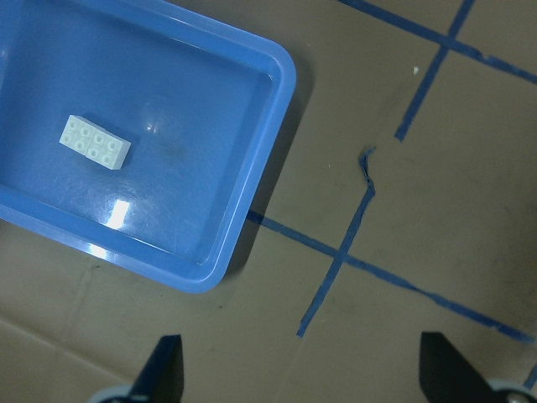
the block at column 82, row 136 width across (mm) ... 34
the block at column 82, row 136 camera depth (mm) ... 406
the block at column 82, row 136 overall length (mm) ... 67
